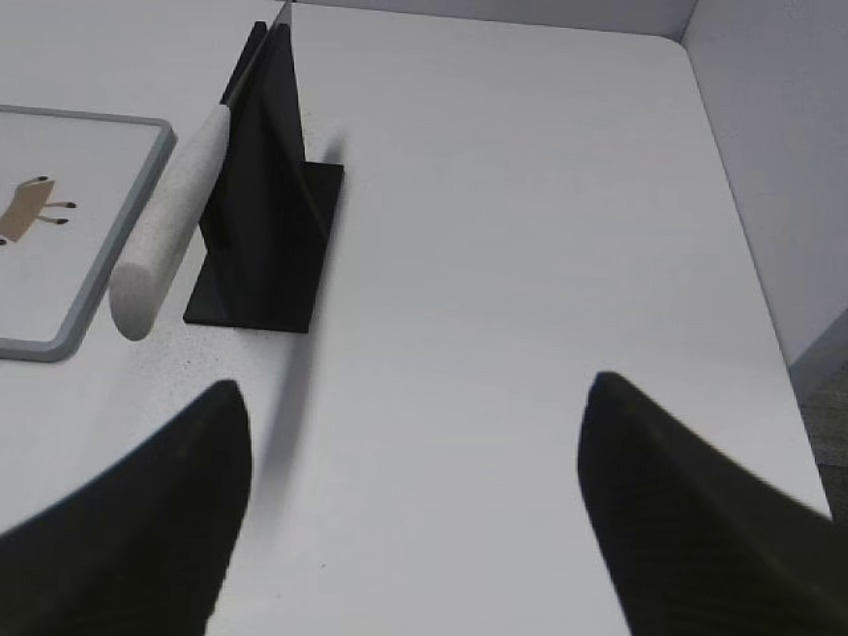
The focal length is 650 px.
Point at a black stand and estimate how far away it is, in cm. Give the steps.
Position in the image: (270, 199)
Edge pixels: (246, 328), (295, 75)
Apparent size = sqrt((295 - 246)^2 + (328 - 75)^2) = 258 px
True size ≈ 17.5 cm
Distance = focal length * true size / apparent size = 650 * 17.5 / 258 = 44.1 cm
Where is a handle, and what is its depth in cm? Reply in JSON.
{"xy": [172, 219], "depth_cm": 26.9}
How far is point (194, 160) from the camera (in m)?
0.29
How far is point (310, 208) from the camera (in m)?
0.44
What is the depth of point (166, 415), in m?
0.37
